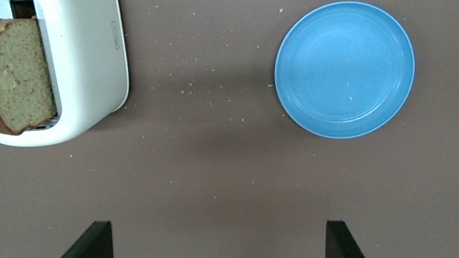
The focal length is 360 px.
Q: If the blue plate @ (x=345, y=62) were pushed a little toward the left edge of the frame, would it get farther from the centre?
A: no
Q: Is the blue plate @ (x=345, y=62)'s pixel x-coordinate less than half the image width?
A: no
